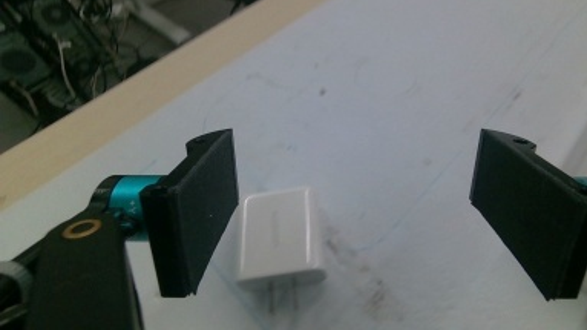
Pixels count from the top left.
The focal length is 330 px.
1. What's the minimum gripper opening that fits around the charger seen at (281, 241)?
About 42 mm.
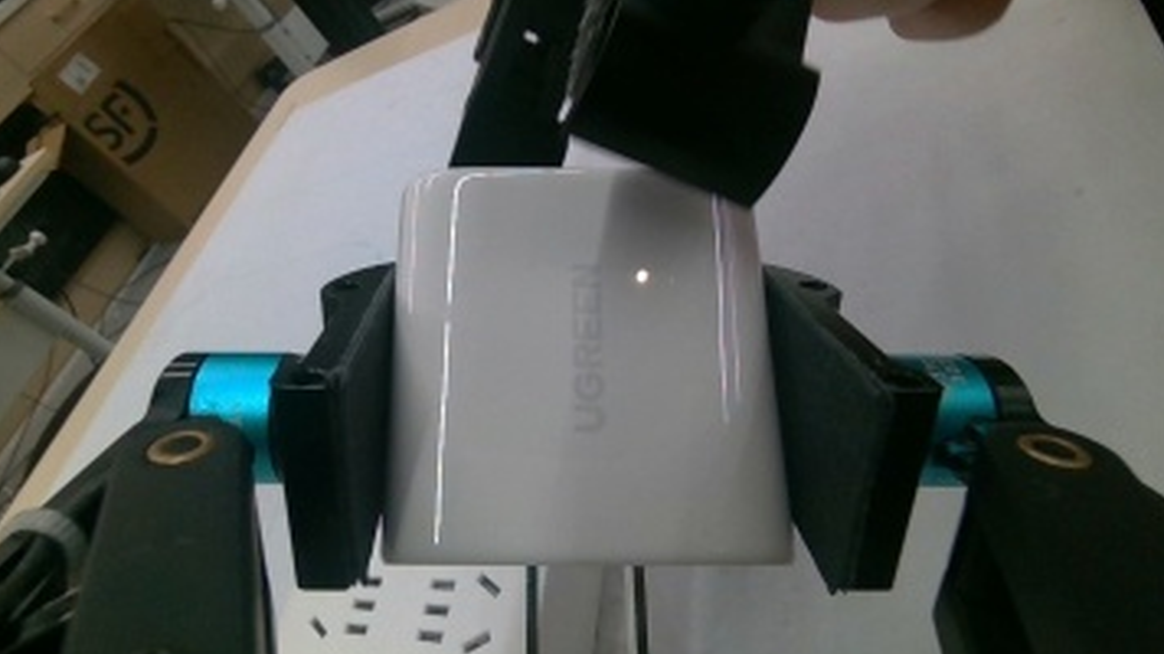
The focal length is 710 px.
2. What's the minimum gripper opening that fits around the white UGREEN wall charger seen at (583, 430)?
About 48 mm.
